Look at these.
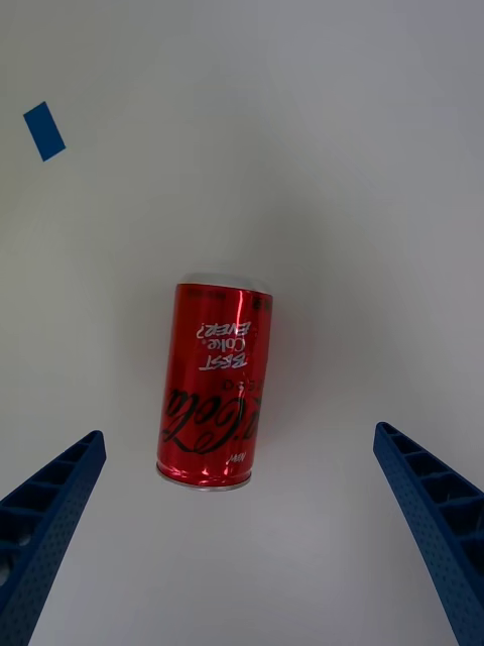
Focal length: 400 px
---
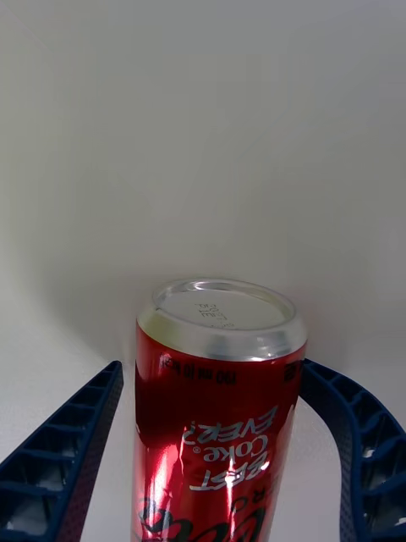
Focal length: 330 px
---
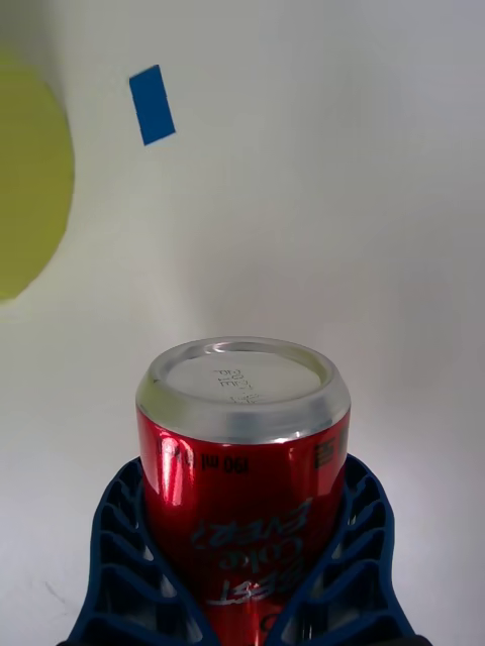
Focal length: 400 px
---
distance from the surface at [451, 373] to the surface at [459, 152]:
0.097 m
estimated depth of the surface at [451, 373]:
0.176 m
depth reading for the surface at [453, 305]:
0.174 m
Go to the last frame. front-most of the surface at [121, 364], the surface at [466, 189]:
the surface at [466, 189]
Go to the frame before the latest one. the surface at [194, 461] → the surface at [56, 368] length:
0.091 m
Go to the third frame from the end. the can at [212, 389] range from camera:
0.190 m
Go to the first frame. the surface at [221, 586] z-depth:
0.239 m
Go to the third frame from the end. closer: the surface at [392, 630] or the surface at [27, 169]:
the surface at [392, 630]
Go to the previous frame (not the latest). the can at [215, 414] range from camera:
0.083 m
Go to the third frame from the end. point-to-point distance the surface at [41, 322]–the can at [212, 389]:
0.145 m
